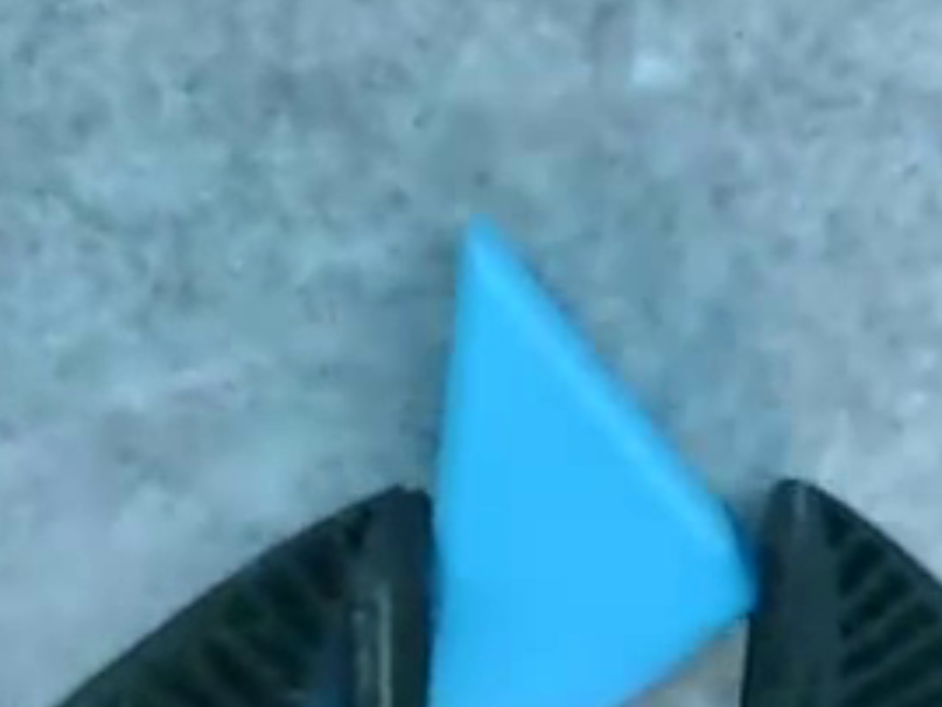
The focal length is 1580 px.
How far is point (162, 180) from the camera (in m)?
0.119
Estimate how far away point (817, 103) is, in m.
0.115
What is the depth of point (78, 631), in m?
0.127
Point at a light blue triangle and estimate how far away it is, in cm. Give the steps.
Location: (541, 551)
Endpoints: (434, 532), (748, 561)
Apparent size = sqrt((748 - 434)^2 + (561 - 532)^2) = 315 px
Real size ≈ 2.2 cm
Depth = focal length * real size / apparent size = 1580 * 2.2 / 315 = 11.0 cm
